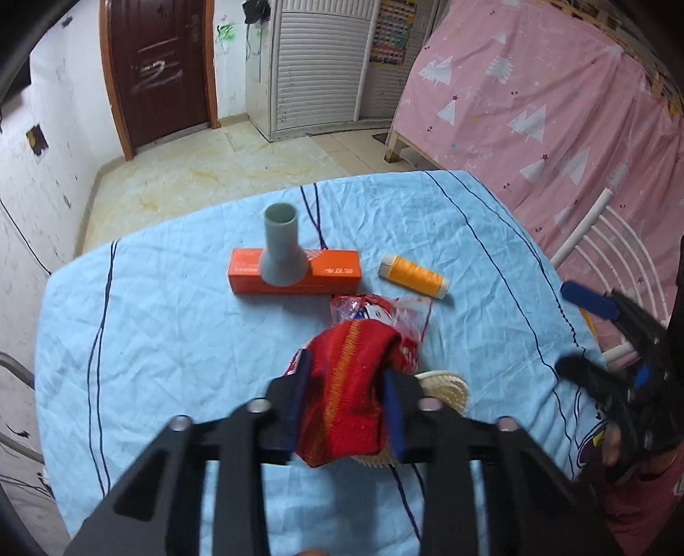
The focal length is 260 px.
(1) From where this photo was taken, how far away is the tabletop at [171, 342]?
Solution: 0.153 m.
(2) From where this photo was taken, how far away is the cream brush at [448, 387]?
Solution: 0.128 m.
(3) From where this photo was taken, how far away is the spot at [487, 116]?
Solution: 0.987 m.
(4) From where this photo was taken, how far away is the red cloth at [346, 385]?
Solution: 0.098 m.
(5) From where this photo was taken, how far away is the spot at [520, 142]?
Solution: 0.918 m.
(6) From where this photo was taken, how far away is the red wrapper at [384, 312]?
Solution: 0.155 m.
